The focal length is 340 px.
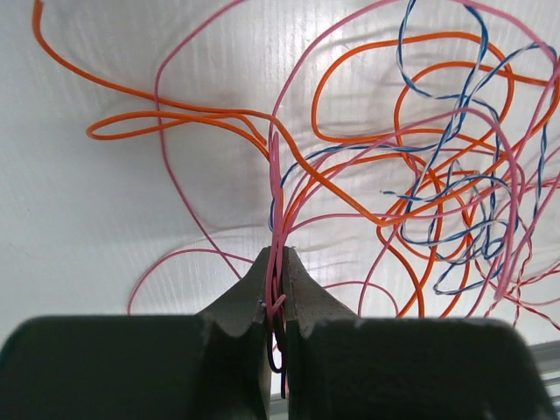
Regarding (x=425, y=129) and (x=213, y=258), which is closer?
(x=425, y=129)

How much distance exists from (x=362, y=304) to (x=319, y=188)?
0.09 meters

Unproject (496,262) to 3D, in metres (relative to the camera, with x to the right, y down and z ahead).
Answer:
(0.141, 0.027, 0.206)

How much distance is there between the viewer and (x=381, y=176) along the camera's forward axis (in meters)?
0.16

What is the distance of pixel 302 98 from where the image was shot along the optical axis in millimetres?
138

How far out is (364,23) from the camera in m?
0.13

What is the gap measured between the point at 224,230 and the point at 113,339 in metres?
0.14

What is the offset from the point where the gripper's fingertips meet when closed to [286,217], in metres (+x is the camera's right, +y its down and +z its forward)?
(0.009, -0.018, 0.012)

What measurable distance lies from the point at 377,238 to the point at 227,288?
0.09m

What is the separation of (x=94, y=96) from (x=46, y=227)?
65 millimetres

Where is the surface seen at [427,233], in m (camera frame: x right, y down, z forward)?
(0.087, 0.008, 0.185)

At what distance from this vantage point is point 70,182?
14.5 cm

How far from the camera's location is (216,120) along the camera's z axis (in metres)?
0.14

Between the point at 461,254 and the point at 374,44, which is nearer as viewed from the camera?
the point at 374,44

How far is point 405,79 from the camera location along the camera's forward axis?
5.49 inches

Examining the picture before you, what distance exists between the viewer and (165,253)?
17.0cm

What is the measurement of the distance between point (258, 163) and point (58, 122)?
3.16 inches

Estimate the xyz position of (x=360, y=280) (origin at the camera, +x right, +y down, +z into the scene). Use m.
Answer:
(0.052, 0.035, 0.196)

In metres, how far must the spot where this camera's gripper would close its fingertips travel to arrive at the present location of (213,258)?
0.04

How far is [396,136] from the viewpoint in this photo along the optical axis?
15.0 centimetres

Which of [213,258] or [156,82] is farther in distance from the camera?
[213,258]

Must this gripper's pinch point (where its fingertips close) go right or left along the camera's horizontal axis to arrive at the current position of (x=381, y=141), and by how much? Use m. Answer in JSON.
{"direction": "right", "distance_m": 0.051}

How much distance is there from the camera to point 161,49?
125 millimetres

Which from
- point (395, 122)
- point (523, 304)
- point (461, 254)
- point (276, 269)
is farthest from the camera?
point (523, 304)

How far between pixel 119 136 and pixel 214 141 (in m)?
0.04

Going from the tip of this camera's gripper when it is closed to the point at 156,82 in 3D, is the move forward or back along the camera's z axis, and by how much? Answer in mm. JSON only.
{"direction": "back", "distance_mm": 19}

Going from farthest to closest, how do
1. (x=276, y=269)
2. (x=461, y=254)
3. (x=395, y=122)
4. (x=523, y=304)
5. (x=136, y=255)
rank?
1. (x=523, y=304)
2. (x=461, y=254)
3. (x=136, y=255)
4. (x=395, y=122)
5. (x=276, y=269)
